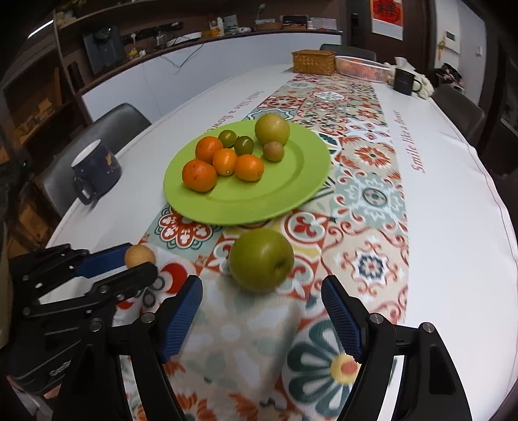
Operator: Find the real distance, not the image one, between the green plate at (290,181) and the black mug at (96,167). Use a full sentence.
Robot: The distance of the green plate at (290,181) from the black mug at (96,167) is about 32.1 centimeters.
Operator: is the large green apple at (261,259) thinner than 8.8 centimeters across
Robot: yes
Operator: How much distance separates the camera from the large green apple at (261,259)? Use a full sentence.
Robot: The z-distance from the camera to the large green apple at (261,259) is 13.1 centimeters.
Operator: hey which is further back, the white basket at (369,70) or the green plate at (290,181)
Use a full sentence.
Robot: Between the green plate at (290,181) and the white basket at (369,70), the one that lies farther from the camera is the white basket.
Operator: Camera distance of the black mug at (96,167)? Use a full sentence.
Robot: The black mug at (96,167) has a depth from the camera of 24.5 centimeters.
